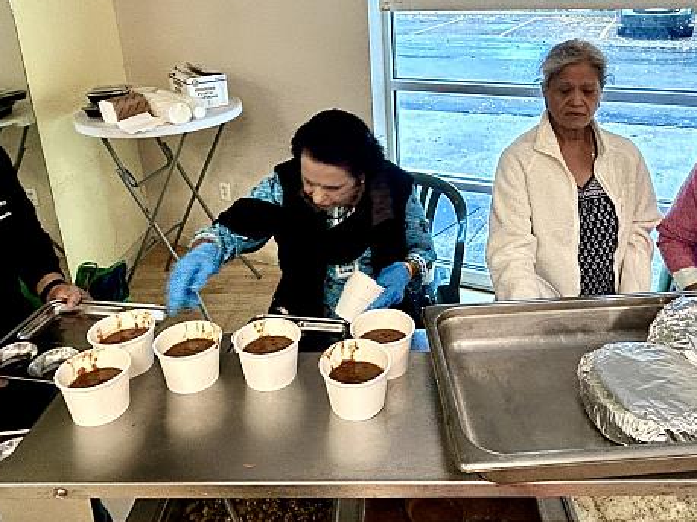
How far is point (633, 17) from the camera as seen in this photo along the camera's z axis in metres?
2.81

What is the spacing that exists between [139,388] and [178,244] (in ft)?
10.1

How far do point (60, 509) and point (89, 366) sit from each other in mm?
179

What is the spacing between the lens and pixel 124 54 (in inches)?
137

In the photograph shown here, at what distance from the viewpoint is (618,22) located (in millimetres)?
2817

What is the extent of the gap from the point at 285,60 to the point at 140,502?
105 inches

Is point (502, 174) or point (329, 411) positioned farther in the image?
point (502, 174)

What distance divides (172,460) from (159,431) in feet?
0.19

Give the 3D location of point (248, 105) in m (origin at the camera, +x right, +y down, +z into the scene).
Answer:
(-0.54, -0.83, 3.40)

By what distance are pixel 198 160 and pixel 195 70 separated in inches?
23.4

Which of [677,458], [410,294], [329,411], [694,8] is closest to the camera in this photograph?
[677,458]

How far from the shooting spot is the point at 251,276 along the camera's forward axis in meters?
3.50

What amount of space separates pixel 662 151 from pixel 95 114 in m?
2.66

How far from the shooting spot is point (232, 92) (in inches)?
134

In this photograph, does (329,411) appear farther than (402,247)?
No

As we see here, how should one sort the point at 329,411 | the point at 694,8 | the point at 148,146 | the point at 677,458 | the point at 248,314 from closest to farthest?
the point at 677,458, the point at 329,411, the point at 694,8, the point at 248,314, the point at 148,146

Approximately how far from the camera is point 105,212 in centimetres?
354

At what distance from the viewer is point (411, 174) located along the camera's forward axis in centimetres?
208

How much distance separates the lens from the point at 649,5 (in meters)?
2.50

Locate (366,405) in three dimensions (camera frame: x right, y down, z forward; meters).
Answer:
(0.02, 0.17, 0.79)

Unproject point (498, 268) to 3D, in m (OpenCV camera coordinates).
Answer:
(0.42, 0.01, 1.90)

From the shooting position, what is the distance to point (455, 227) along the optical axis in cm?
209

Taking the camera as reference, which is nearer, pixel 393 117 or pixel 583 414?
pixel 583 414
